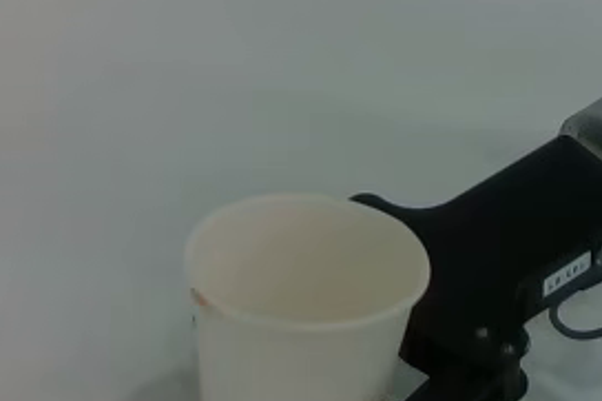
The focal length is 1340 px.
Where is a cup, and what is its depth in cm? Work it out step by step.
Pixel: (308, 284)
Opposite edges: (200, 354), (397, 354)
Size in pixels = 397 - 200 = 197 px
True size ≈ 5.8 cm
Depth = focal length * true size / size in pixels = 1340 * 5.8 / 197 = 39.5 cm
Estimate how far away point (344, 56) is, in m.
0.708
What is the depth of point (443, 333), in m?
0.411
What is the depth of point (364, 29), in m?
0.739
